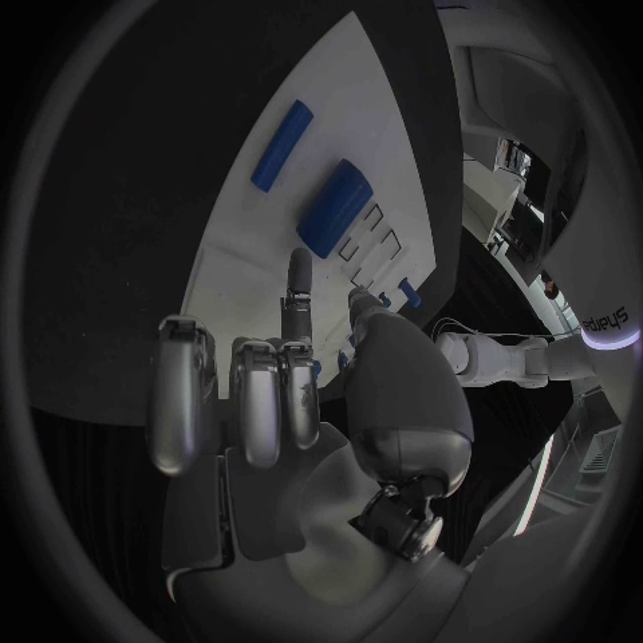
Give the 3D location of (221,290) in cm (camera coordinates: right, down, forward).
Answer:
(-7.9, -2.0, 13.8)

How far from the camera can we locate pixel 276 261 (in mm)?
163

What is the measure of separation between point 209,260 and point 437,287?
53.4 cm

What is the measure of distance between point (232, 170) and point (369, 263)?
0.157 meters

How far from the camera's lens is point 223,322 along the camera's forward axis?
159 mm

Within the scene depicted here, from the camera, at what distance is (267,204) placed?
124mm

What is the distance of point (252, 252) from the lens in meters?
0.145

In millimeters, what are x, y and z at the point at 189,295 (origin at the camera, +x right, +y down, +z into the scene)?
(-105, -17, 127)

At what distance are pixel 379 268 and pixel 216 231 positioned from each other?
183 mm

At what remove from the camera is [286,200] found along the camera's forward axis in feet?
0.422

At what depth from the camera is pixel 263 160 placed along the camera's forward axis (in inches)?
3.68

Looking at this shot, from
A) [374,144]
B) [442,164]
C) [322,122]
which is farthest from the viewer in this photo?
[442,164]

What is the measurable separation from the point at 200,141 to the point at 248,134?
31 mm

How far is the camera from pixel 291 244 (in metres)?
0.159

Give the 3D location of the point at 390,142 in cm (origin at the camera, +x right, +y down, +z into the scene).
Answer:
(6.9, -13.3, 12.9)

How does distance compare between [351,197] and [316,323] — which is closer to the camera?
[351,197]

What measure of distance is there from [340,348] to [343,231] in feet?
0.821

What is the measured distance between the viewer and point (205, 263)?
0.382 ft

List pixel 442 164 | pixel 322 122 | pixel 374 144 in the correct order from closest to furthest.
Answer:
1. pixel 322 122
2. pixel 374 144
3. pixel 442 164

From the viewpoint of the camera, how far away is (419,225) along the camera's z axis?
22.9cm

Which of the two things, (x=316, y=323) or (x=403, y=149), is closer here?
(x=403, y=149)

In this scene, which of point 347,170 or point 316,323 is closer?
point 347,170

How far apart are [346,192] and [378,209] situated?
6.3cm
